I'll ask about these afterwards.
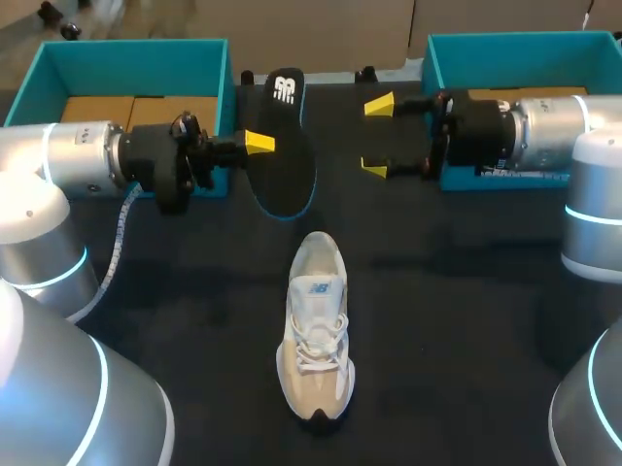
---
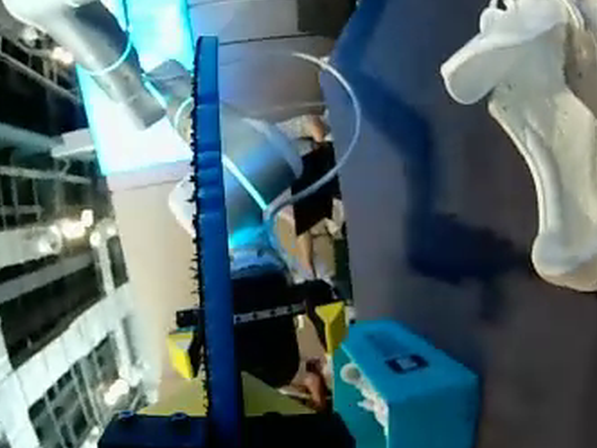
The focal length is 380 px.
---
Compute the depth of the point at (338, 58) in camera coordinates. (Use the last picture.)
0.87 metres
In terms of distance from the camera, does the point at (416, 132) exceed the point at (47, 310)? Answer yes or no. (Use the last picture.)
no
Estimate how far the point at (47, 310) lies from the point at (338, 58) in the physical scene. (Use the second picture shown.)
6.05 metres
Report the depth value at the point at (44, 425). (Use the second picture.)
4.17 metres
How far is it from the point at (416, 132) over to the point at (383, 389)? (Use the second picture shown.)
0.38 metres
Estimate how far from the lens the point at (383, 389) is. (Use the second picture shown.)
0.46 metres
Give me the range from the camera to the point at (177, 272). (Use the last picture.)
2.44 metres
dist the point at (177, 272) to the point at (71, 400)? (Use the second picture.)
4.58 metres
